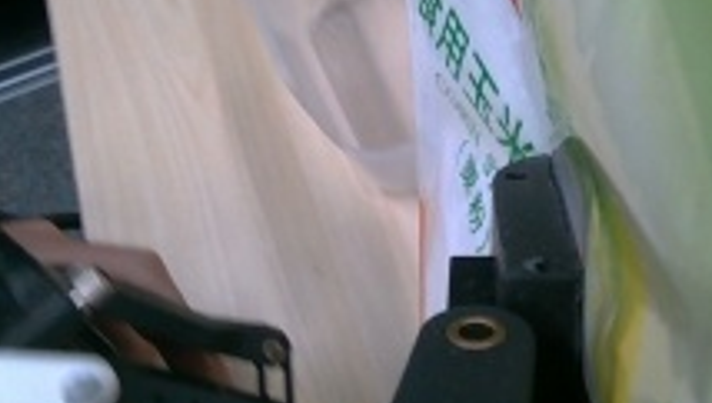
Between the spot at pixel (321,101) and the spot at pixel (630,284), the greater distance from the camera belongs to the spot at pixel (321,101).
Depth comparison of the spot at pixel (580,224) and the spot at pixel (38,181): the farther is the spot at pixel (38,181).
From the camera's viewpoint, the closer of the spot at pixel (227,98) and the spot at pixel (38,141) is the spot at pixel (227,98).
